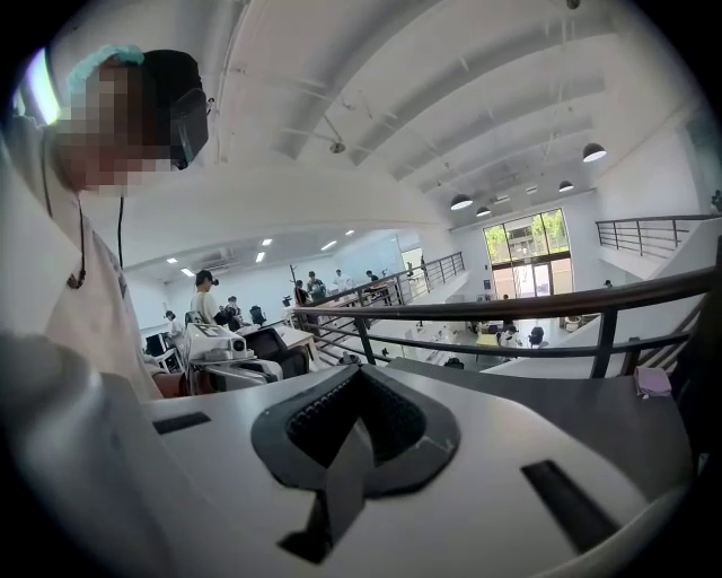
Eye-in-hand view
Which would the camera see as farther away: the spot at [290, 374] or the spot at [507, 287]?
The spot at [507, 287]
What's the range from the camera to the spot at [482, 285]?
6.19 m
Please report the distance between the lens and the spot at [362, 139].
2.73 m
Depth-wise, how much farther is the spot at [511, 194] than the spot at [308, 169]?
1.44 m
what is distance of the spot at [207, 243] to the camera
1.84 m
